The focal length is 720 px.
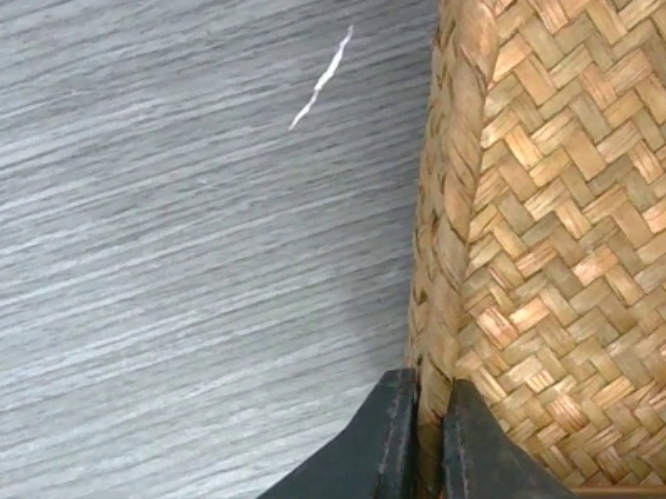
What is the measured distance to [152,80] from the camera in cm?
16.5

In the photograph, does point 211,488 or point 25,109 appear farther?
point 211,488

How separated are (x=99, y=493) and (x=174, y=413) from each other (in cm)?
3.0

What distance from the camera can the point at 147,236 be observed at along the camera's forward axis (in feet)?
0.571

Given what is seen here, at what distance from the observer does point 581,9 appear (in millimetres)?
155

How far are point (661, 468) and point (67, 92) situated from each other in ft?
0.572

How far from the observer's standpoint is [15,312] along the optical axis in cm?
18.0

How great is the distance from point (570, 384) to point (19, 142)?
0.464ft

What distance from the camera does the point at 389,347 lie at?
0.179m

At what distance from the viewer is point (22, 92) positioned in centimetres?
16.7

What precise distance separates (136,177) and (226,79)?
0.099 feet

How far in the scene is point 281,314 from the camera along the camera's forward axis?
0.584ft

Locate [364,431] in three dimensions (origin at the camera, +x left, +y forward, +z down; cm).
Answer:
(-0.5, 10.7, 2.7)

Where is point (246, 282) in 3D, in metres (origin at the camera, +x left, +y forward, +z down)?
(0.020, 0.176, 0.008)

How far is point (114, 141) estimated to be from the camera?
16.9 centimetres

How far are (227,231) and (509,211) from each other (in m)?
0.066

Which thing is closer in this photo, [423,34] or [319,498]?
[319,498]

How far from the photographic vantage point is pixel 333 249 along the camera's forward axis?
0.570 ft

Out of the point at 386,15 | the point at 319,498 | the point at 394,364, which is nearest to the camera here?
the point at 319,498

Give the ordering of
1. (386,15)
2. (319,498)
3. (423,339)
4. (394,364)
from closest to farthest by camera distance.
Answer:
(319,498) < (423,339) < (386,15) < (394,364)

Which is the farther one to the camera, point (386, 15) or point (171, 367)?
point (171, 367)

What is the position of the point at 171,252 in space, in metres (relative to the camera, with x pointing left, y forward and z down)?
(0.037, 0.175, 0.001)

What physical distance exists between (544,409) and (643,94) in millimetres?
82
